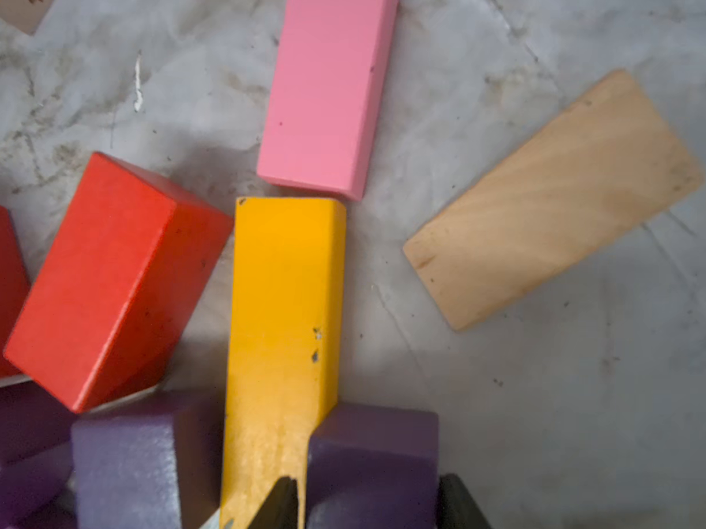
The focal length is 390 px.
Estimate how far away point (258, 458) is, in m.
0.106
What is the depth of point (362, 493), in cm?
8.7
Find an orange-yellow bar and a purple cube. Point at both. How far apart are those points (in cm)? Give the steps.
Orange-yellow bar: at (289, 233), depth ≈ 10.6 cm
Purple cube: at (374, 447), depth ≈ 8.8 cm
Difference across the image ≈ 5.2 cm
Depth difference = 10.6 − 8.8 = 1.8 cm
Total distance = √(difference across the image² + depth difference²) = √(5.2² + 1.8²) = 5.5 cm
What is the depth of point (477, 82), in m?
0.114
